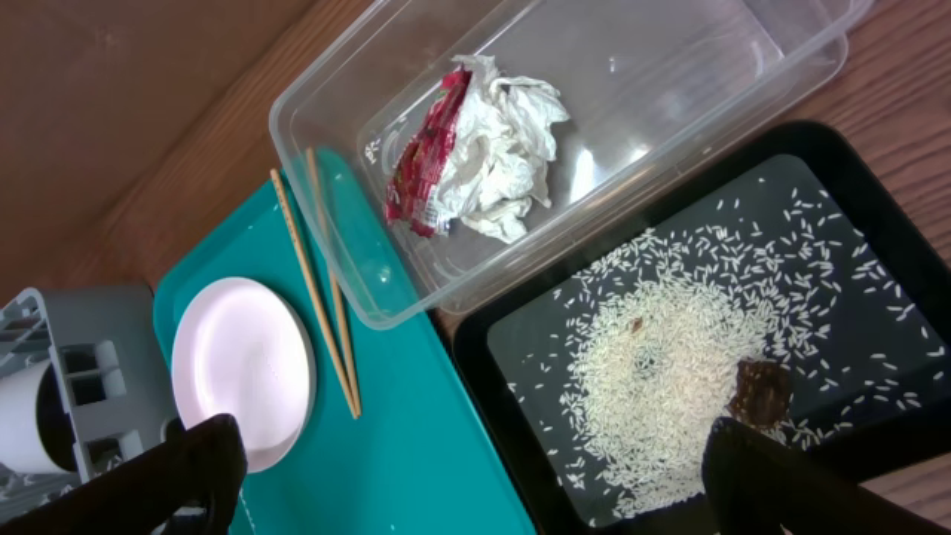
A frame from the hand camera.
In the direction the gripper is pointing, how far off is the chopstick at 332,342?
About 0.290 meters
In this wrist-cam shot, is the chopstick at 332,342 on the left or the right side of the fingers?
Left
